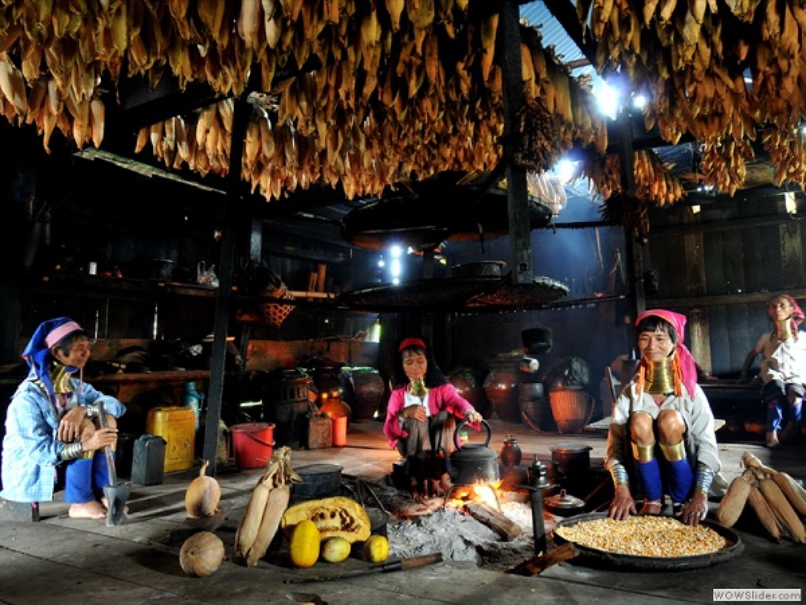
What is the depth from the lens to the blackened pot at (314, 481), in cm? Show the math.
Opposite edges: (292, 486), (341, 486)
Real size parallel to the image plane ~ 32.3 cm
Size in pixels = 341 - 292 = 49 px
Focal length ~ 480 px
Depth = focal length * real size / size in pixels = 480 * 32.3 / 49 = 316.4 cm
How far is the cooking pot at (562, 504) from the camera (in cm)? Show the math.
Opposite edges: (544, 504), (585, 504)
Real size parallel to the image plane ~ 29.6 cm
Size in pixels = 585 - 544 = 41 px
Depth = focal length * real size / size in pixels = 480 * 29.6 / 41 = 346.5 cm
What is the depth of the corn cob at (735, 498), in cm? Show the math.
Opposite edges: (746, 476), (721, 525)
Real size parallel to the image plane ~ 32.7 cm
Size in pixels = sqrt((746 - 721)**2 + (525 - 476)**2) = 55 px
Depth = focal length * real size / size in pixels = 480 * 32.7 / 55 = 285.4 cm
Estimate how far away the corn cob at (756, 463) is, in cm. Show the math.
Opposite edges: (744, 452), (773, 473)
Real size parallel to the image plane ~ 22.1 cm
Size in pixels = sqrt((773 - 744)**2 + (473 - 452)**2) = 36 px
Depth = focal length * real size / size in pixels = 480 * 22.1 / 36 = 294.7 cm
